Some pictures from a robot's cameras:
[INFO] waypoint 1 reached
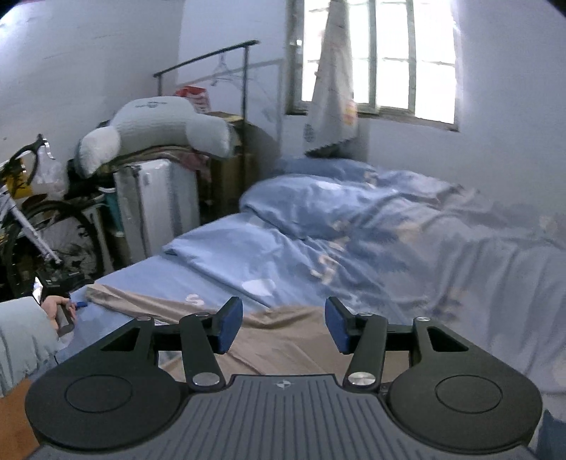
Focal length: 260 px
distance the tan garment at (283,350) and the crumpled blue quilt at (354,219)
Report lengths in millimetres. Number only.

501

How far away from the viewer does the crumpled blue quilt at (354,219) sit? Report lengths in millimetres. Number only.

844

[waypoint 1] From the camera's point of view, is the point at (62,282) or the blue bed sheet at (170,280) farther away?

blue bed sheet at (170,280)

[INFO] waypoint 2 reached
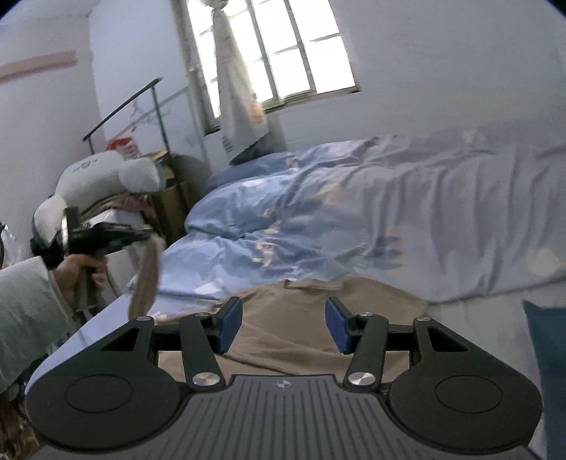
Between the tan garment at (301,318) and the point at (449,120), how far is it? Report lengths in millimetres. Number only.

1041

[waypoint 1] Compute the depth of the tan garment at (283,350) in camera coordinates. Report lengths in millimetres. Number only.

510

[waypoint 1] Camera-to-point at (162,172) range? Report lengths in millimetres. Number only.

1081

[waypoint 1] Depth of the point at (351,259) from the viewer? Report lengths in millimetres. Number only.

779

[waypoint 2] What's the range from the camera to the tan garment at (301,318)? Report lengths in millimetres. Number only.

534

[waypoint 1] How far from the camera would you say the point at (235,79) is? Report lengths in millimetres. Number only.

1482

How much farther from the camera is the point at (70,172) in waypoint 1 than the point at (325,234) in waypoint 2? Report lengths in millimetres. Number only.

488

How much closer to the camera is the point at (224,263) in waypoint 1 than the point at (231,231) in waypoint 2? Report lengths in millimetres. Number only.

191

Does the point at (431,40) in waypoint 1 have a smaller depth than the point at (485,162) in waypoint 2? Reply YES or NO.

NO

